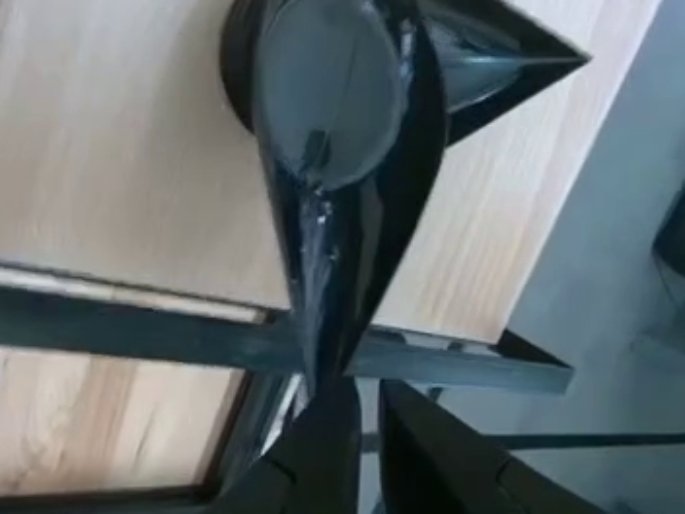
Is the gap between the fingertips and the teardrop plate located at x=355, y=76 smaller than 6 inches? Yes.
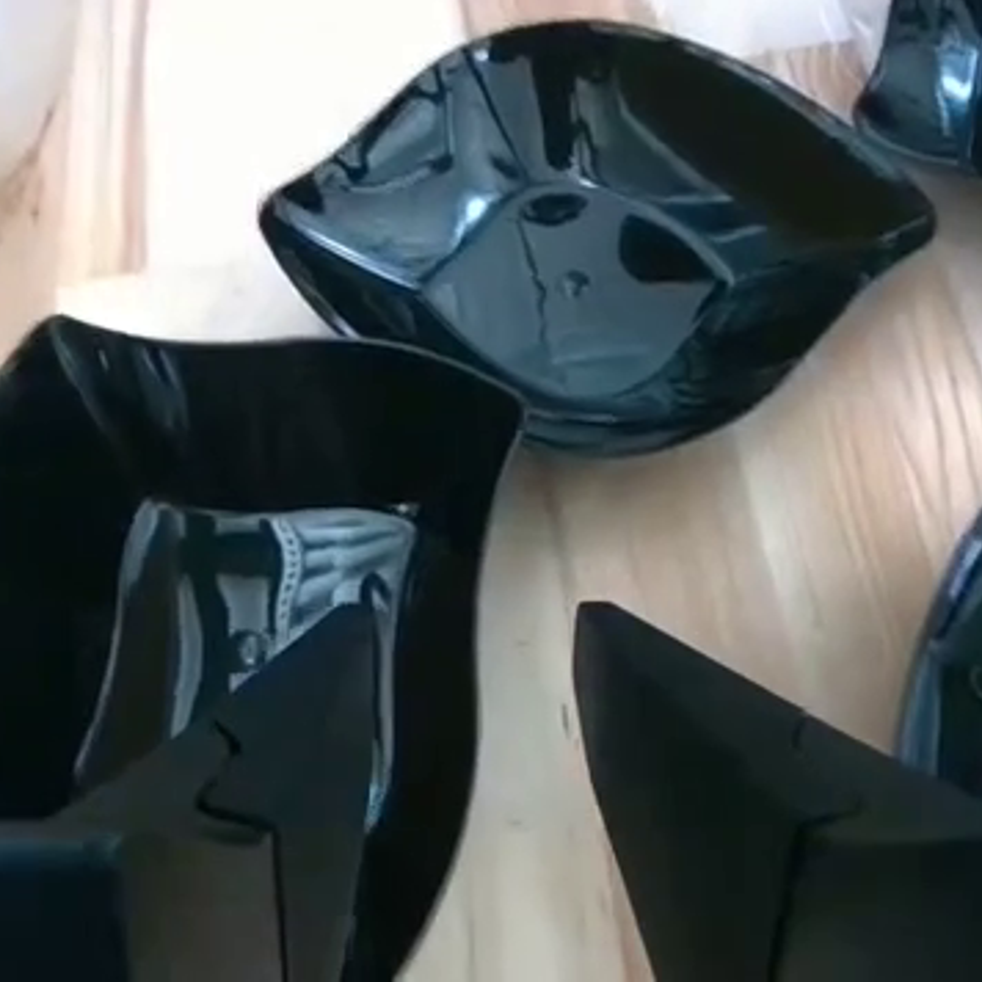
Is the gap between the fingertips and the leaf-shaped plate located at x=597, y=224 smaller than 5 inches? Yes.
